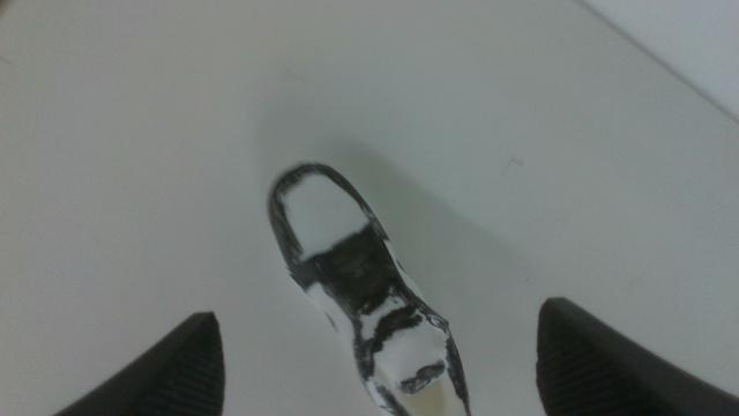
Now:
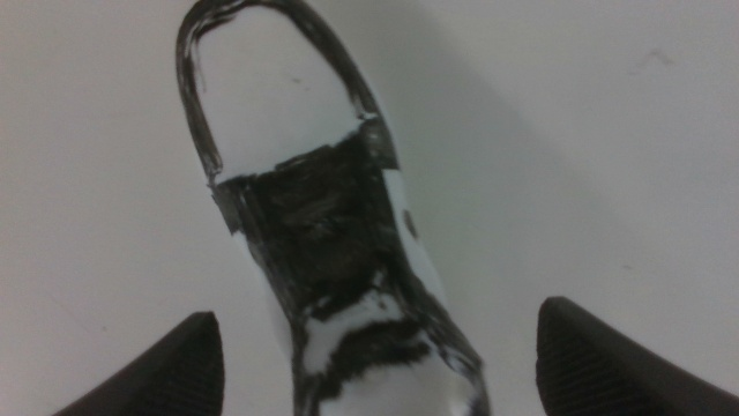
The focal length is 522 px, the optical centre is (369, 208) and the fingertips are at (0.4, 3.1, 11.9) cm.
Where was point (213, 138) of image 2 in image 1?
[296, 238]
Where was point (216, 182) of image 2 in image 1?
[301, 259]
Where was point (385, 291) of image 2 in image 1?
[395, 295]
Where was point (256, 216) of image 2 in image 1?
[326, 272]
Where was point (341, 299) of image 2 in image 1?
[374, 303]
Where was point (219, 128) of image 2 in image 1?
[300, 233]
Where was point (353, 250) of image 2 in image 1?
[376, 279]
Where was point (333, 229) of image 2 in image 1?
[364, 271]
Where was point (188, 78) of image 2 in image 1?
[281, 211]
